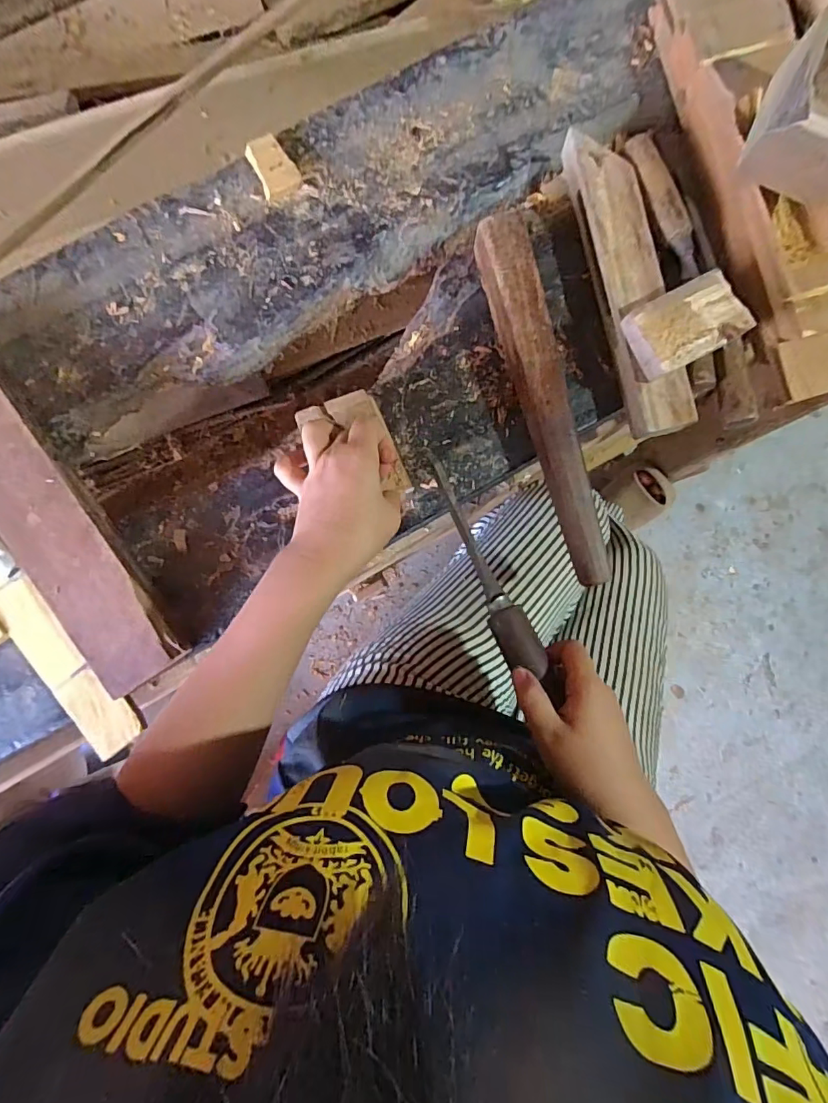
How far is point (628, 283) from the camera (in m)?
0.445
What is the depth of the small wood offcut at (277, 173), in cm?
46.9
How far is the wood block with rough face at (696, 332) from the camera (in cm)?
42.6
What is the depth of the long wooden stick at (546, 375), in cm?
44.7
